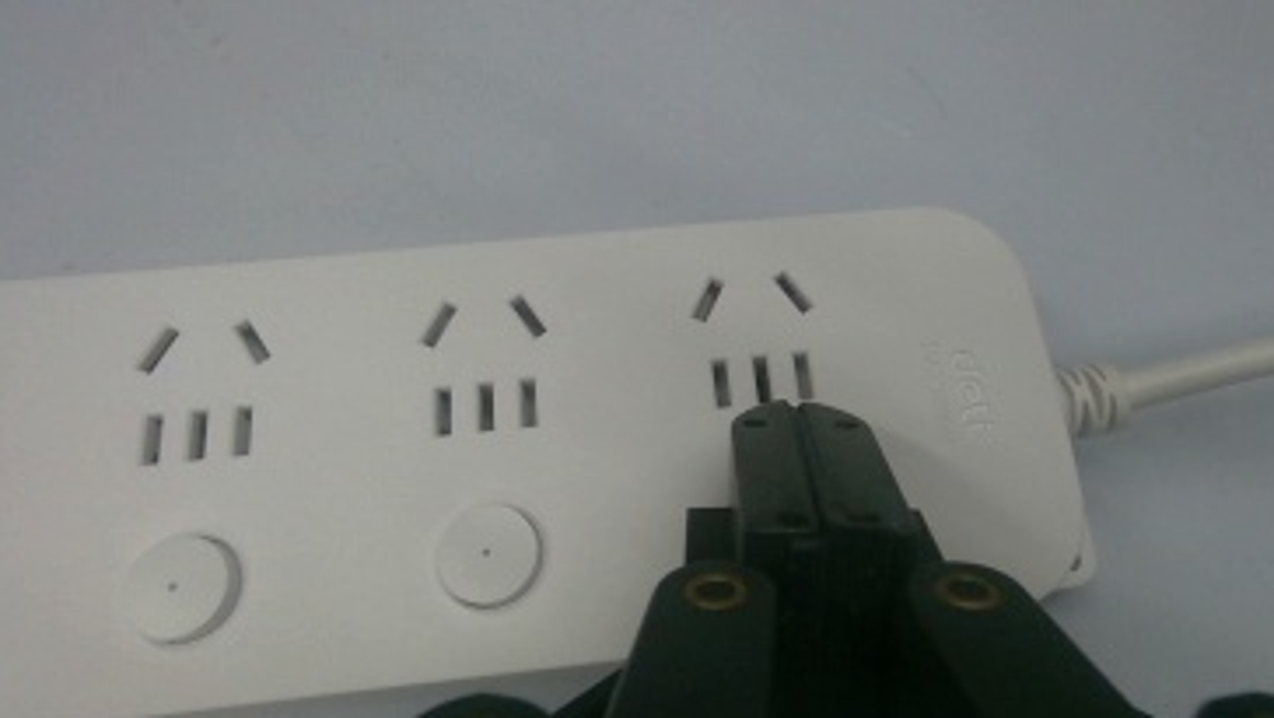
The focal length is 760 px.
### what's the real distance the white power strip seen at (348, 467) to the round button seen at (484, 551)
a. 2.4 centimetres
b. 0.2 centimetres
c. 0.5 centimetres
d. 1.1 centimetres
a

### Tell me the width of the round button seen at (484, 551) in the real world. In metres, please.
0.015 metres

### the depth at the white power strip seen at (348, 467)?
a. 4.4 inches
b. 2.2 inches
a

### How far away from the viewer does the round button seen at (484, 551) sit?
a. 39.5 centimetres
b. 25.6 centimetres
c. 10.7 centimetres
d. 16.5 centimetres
c

